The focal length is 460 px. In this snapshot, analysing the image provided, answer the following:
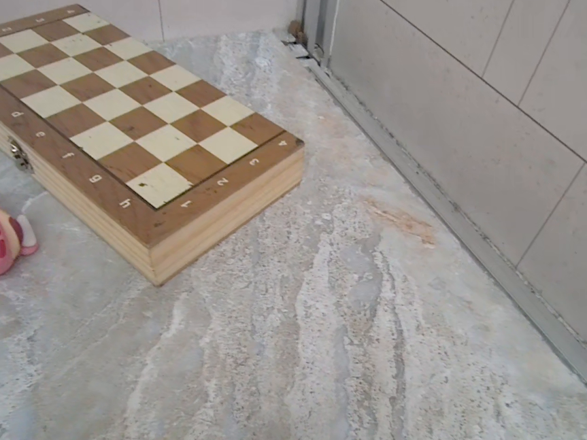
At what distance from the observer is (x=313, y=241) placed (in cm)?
28.7

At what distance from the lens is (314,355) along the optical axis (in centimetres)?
22.7

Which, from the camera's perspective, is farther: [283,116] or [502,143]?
[283,116]

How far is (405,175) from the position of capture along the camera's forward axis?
38.2 cm

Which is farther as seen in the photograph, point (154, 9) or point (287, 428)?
point (154, 9)

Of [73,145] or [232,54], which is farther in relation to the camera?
[232,54]

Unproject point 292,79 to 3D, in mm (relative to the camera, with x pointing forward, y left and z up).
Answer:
(428, 1, 114)

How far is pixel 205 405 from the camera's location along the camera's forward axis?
0.662 ft

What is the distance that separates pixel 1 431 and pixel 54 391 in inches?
0.95

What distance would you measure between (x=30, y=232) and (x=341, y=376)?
18.4 centimetres

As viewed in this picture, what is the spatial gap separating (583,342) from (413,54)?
231mm

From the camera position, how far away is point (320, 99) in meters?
0.414

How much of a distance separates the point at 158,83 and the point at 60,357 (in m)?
0.188

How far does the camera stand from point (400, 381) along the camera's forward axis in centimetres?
22.1

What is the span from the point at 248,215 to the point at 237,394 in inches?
4.39

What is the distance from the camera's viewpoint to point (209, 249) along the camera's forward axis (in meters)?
0.270

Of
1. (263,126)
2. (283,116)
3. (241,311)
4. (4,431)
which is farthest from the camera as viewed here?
(283,116)

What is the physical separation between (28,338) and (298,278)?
14.0 cm

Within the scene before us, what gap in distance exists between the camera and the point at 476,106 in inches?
13.01

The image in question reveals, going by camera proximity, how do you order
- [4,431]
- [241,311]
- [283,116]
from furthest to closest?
[283,116] → [241,311] → [4,431]

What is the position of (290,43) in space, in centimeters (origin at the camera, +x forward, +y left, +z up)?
(47.4, 0.3, 15.8)

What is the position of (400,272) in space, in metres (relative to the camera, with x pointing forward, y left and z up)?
(0.276, -0.065, -0.032)

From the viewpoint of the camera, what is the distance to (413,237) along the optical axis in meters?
0.301
